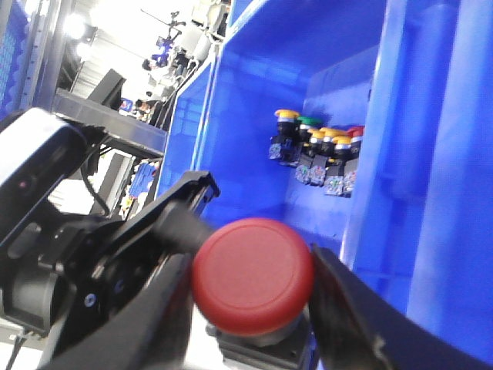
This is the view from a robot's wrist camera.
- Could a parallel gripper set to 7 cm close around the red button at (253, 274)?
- yes
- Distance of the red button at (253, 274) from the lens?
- around 10.2 cm
